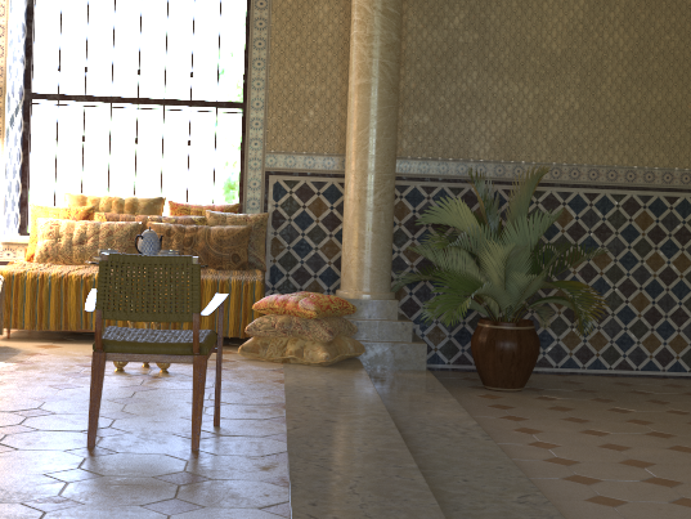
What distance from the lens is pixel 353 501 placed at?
6058 millimetres

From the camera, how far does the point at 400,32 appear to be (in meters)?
12.8

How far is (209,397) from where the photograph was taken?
357 inches

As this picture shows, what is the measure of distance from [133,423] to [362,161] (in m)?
5.52

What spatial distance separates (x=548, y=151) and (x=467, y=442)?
5.92 meters

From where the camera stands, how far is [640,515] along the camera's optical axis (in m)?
7.44

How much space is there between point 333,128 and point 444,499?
7.29 meters

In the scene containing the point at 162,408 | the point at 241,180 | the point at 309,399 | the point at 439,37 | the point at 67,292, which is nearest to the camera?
the point at 162,408

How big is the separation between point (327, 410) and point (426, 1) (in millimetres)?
6478

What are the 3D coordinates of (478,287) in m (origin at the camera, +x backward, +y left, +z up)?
(-11.85, -1.38, -0.29)

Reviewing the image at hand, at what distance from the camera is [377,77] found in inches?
496

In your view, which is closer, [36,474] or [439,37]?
[36,474]

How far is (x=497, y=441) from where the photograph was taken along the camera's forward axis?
9.66 meters

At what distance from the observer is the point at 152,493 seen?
603 centimetres

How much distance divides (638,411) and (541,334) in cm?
250

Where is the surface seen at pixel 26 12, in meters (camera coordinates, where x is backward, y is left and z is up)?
(-14.11, 3.98, 3.08)

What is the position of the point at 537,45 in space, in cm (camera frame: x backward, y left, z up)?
(-1363, -230, 256)

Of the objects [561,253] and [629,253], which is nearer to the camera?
[561,253]

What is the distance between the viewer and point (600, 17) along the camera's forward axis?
44.8 feet

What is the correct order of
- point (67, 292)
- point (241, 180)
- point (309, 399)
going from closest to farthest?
point (309, 399), point (67, 292), point (241, 180)

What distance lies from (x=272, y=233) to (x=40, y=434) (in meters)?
6.41

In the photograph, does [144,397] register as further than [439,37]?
No

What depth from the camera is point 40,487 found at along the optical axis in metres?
6.07
